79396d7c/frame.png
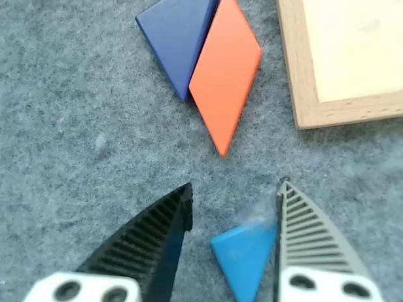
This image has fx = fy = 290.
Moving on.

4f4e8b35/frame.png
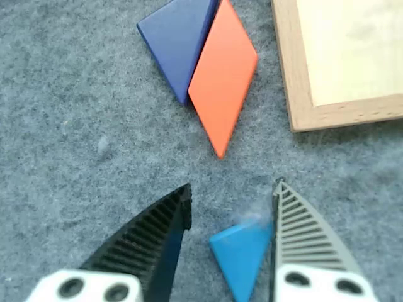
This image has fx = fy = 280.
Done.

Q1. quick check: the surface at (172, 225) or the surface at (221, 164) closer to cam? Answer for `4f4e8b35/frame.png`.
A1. the surface at (172, 225)

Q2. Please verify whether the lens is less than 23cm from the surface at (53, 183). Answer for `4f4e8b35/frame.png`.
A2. yes

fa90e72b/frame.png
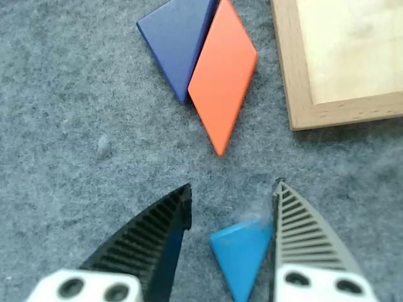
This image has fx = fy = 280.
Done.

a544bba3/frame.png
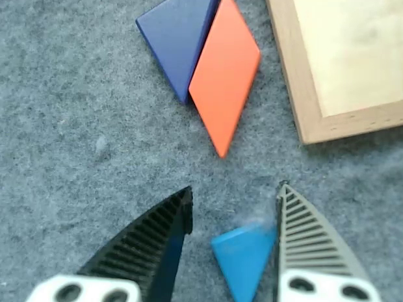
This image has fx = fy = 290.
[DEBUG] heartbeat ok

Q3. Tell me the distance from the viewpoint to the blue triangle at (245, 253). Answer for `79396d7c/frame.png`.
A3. approx. 12.0cm

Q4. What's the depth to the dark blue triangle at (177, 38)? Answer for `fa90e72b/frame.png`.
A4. approx. 12.9cm

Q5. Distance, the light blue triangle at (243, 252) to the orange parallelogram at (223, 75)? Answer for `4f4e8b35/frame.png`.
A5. approx. 7.6cm

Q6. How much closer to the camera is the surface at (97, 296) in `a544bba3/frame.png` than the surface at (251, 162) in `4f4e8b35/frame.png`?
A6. 5.9cm

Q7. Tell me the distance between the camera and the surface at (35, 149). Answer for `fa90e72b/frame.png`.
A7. approx. 14.7cm

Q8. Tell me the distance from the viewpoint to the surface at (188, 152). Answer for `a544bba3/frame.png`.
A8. approx. 13.4cm

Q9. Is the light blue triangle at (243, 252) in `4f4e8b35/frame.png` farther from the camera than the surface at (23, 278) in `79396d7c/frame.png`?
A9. no

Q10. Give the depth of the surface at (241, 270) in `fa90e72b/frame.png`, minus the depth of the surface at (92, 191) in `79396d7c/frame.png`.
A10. -2.1cm

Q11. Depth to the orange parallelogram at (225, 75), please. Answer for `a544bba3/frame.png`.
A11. approx. 12.4cm

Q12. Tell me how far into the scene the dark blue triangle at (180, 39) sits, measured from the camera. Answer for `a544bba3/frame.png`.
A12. approx. 12.9cm

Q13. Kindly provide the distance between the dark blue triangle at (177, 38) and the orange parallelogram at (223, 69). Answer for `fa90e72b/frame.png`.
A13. approx. 2.7cm

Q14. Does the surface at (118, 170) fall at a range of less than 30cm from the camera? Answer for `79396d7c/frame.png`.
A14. yes

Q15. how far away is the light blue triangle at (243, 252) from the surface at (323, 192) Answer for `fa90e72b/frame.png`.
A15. approx. 4.3cm

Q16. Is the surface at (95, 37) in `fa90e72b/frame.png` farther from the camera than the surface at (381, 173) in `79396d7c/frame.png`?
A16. yes

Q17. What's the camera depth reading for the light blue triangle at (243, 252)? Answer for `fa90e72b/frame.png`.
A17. approx. 12.0cm

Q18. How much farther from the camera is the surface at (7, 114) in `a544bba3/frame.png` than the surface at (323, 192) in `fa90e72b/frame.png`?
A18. 2.9cm

